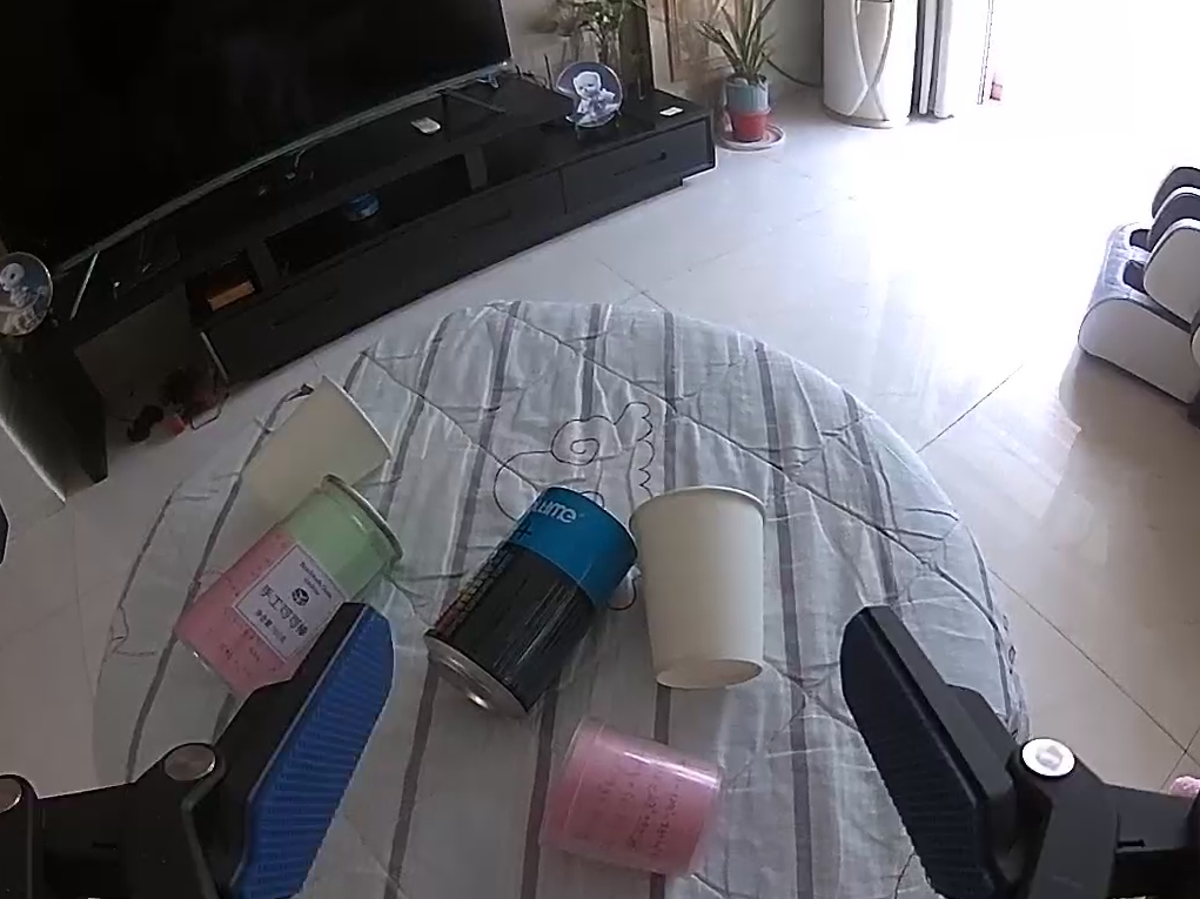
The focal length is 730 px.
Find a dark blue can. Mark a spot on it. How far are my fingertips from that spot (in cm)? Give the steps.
Where the fingertips would meet: at (619, 630), depth ≈ 12.9 cm
Dark blue can: at (505, 639), depth ≈ 33.5 cm
Ahead = object depth - fingertip depth = 33.5 - 12.9 = 20.6 cm
Right of the fingertips ≈ -5.2 cm
Down from the fingertips ≈ 6.4 cm
Distance = sqrt(ahead^2 + right^2 + down^2) = sqrt(20.6^2 + (-5.2)^2 + 6.4^2) = 22.2 cm
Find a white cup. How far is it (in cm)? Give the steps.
Location: (701, 538)
Opposite edges: (696, 488), (700, 688)
Apparent size = sqrt((700 - 696)^2 + (688 - 488)^2) = 200 px
Real size ≈ 10.1 cm
Depth = focal length * real size / apparent size = 730 * 10.1 / 200 = 36.9 cm
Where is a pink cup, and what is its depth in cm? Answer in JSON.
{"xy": [636, 804], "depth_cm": 27.2}
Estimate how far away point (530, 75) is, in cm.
208.0
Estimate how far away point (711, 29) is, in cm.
224.6
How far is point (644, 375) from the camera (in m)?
0.530
